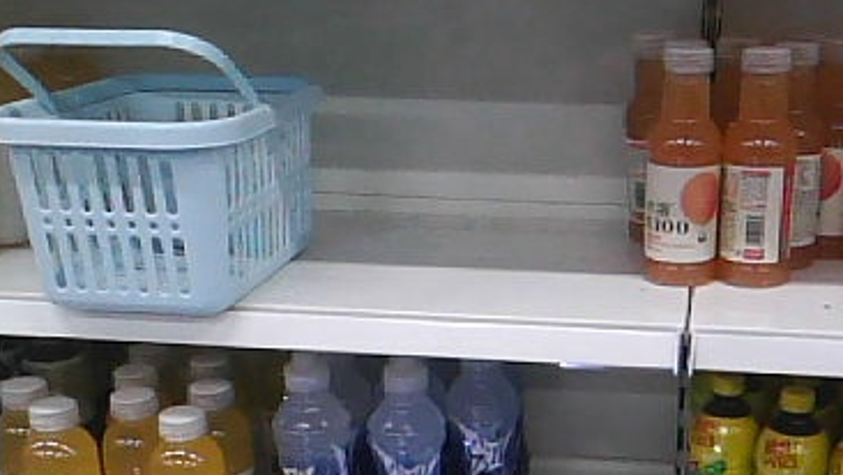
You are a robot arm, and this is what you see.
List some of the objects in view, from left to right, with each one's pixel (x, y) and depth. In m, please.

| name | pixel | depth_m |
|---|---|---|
| orange juice bottle | [643, 109] | 0.924 |
| orange juice bottle | [685, 141] | 0.854 |
| orange juice bottle | [761, 144] | 0.849 |
| orange juice bottle | [809, 132] | 0.885 |

